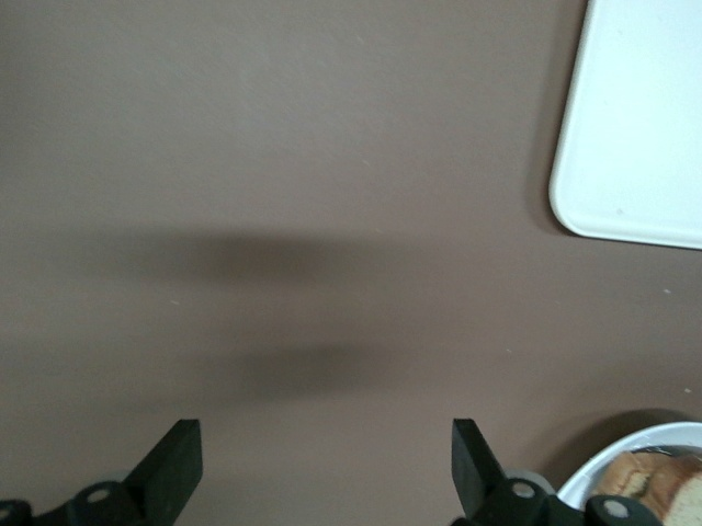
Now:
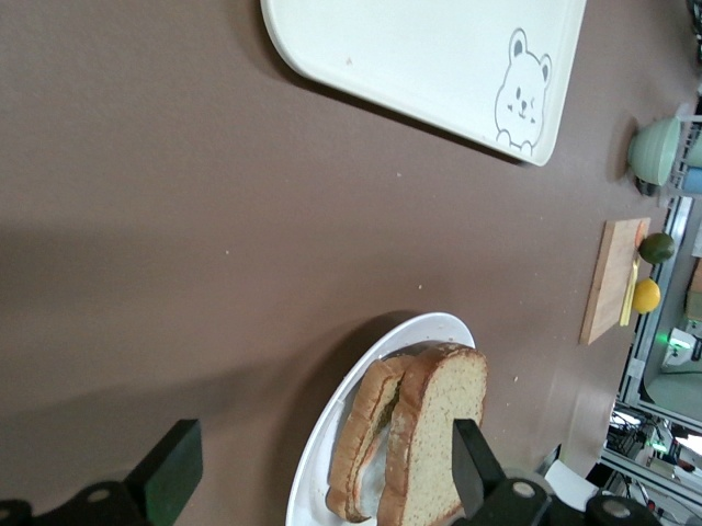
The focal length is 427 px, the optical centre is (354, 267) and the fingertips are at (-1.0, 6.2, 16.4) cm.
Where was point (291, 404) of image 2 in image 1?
[543, 465]
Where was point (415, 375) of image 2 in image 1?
[666, 477]
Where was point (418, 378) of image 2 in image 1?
[669, 481]
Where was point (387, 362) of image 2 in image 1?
[637, 456]
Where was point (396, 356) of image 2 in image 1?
[648, 452]
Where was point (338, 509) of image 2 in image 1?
out of view
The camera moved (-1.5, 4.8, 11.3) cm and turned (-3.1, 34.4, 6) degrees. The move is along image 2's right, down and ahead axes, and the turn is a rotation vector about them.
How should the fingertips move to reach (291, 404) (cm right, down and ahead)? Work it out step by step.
In image 1: (543, 465)
Lens distortion: small
Corrected for the turn = (543, 465) rotated by (3.1, -34.4, -6) degrees = (290, 417)
Shift in y = 417 - 404 = 13 px
Pixels from centre = 417 - 267 = 150 px
Depth = (focal length * move down - pixels from centre * move ahead) / shift = (427 * 4.8 - 150 * 11.3) / 13 = (2049.6 - 1695) / 13 = 354.6 / 13 = 27.3 cm
Right of the camera = (x - centre x) * depth / focal length = (291 - 354) * 27.3 / 427 = -4.0 cm
Down from the camera = (y - centre y) * depth / focal length = (404 - 267) * 27.3 / 427 = 8.8 cm
From the fingertips = (right, down, depth) - fingertips = (-4.0, 8.8, 27.3) - (-1.0, 6.2, 16.4) = (-3.0, 2.6, 10.9) cm
Between the fingers? no
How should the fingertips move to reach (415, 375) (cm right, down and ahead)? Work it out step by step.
In image 1: (666, 477)
Lens distortion: small, but there's too little parallax to triangulate reliably
Depth: about 28.4 cm
Right of the camera = (x - centre x) * depth / focal length = (415 - 354) * 28.4 / 427 = 4.1 cm
Down from the camera = (y - centre y) * depth / focal length = (375 - 267) * 28.4 / 427 = 7.2 cm
From the fingertips = (right, down, depth) - fingertips = (4.1, 7.2, 28.4) - (-1.0, 6.2, 16.4) = (5.1, 1.0, 12.0) cm
Between the fingers? no
